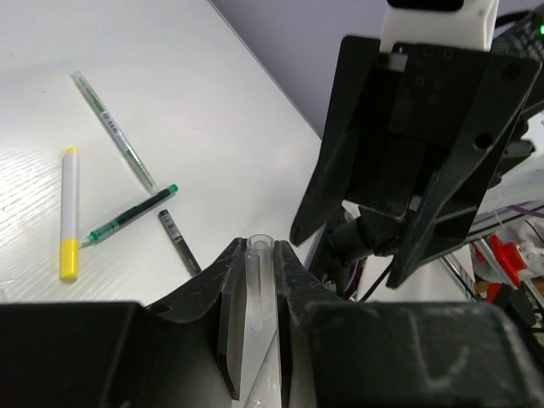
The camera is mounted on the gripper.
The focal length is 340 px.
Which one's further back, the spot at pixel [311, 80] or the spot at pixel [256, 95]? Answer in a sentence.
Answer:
Between the spot at pixel [311, 80] and the spot at pixel [256, 95], the more distant from the lens is the spot at pixel [311, 80].
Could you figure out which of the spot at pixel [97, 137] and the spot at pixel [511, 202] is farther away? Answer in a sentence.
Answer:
Comparing the spot at pixel [511, 202] and the spot at pixel [97, 137], the more distant object is the spot at pixel [511, 202].
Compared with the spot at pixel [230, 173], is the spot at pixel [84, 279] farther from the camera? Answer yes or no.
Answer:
no
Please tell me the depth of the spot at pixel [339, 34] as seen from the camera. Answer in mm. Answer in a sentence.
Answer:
Relative to the camera, the spot at pixel [339, 34] sits at a depth of 643 millimeters.
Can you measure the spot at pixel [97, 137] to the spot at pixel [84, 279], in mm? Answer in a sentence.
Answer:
The distance of the spot at pixel [97, 137] from the spot at pixel [84, 279] is about 148 millimeters.
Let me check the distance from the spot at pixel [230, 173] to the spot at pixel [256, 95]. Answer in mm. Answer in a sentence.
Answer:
The spot at pixel [256, 95] lies at a distance from the spot at pixel [230, 173] of about 214 millimeters.
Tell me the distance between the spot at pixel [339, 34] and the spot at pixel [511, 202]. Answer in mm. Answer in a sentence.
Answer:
The real-world distance between the spot at pixel [339, 34] and the spot at pixel [511, 202] is approximately 430 millimeters.
